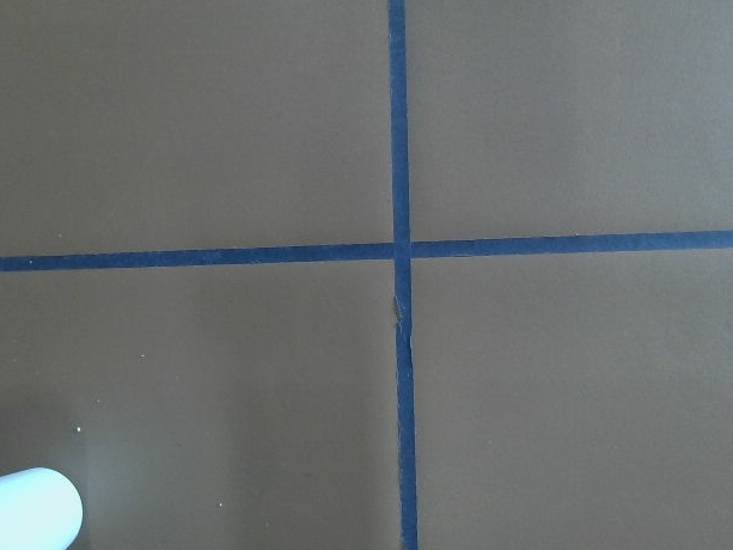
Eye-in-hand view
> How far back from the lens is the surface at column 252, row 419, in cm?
approx. 35.2 cm
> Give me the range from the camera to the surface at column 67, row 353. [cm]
approx. 36.5 cm
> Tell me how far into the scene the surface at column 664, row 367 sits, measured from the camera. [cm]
approx. 32.6 cm
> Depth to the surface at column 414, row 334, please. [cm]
approx. 34.1 cm
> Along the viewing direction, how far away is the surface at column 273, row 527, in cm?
approx. 35.1 cm
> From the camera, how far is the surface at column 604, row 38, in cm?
approx. 32.8 cm
